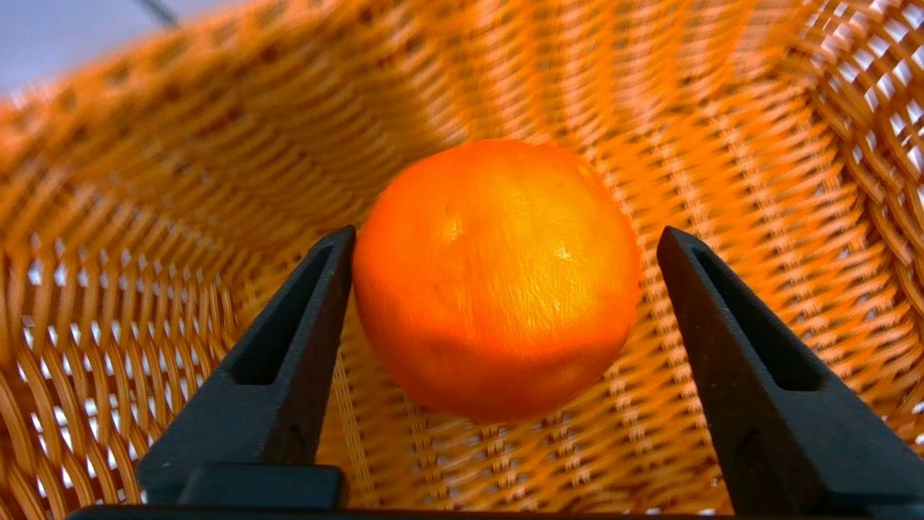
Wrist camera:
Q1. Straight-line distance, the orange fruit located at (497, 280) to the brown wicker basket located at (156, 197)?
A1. 4.4 inches.

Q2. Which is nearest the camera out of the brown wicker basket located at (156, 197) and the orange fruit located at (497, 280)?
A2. The orange fruit.

